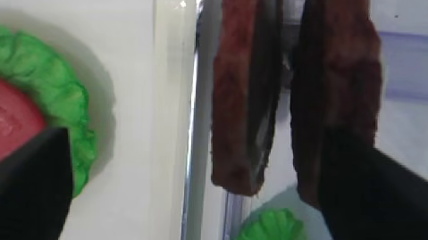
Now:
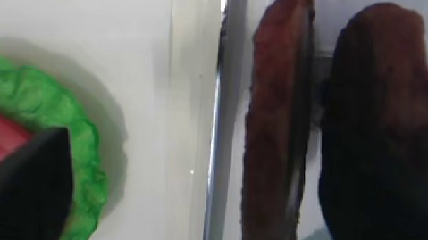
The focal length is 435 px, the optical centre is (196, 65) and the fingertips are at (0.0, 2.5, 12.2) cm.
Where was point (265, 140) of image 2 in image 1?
[229, 79]
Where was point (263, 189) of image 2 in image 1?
[228, 121]
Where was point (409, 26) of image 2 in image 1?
out of view
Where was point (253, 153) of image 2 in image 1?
[219, 90]
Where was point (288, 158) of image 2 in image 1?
[249, 93]
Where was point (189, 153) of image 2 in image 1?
[173, 116]
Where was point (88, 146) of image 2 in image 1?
[79, 106]
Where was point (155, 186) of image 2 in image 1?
[141, 146]
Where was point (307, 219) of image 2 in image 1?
[279, 176]
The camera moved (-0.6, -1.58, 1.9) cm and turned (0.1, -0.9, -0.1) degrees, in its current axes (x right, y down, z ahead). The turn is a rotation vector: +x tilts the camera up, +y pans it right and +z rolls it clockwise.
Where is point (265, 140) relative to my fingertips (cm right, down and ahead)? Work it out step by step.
In image 1: (229, 79)
Lens distortion: small
Without the rotation = (229, 79) rotated by (-0.1, 0.9, 0.1) degrees = (236, 80)
Shift in y = 80 - 140 = -60 px
Pixels from centre = 80 - 65 = 15 px
Depth = (focal length × move down - pixels from centre × move ahead) / shift = (435 × (-1.58) - 15 × 1.9) / (-60) = (-687.3 - 28.5) / (-60) = -715.8 / (-60) = 11.9 cm
Right of the camera = (x - centre x) × depth / focal length = (265 - 196) × 11.9 / 435 = 1.9 cm
Down from the camera = (y - centre y) × depth / focal length = (140 - 65) × 11.9 / 435 = 2.1 cm
From the fingertips = (right, down, depth) - fingertips = (1.9, 2.1, 11.9) - (0.0, 2.5, 12.2) = (1.9, -0.4, -0.3) cm
Would closing now pinch that exact spot? yes
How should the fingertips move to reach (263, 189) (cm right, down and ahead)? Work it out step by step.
In image 1: (228, 121)
Lens distortion: small
Without the rotation = (228, 121) rotated by (-0.1, 0.9, 0.1) degrees = (235, 122)
Shift in y = 122 - 189 = -67 px
Pixels from centre = 122 - 65 = 57 px
Depth = (focal length × move down - pixels from centre × move ahead) / shift = (435 × (-1.58) - 57 × 1.9) / (-67) = (-687.3 - 108.3) / (-67) = -795.6 / (-67) = 11.9 cm
Right of the camera = (x - centre x) × depth / focal length = (263 - 196) × 11.9 / 435 = 1.8 cm
Down from the camera = (y - centre y) × depth / focal length = (189 - 65) × 11.9 / 435 = 3.4 cm
From the fingertips = (right, down, depth) - fingertips = (1.8, 3.4, 11.9) - (0.0, 2.5, 12.2) = (1.8, 0.9, -0.3) cm
Would closing now pinch that exact spot? yes
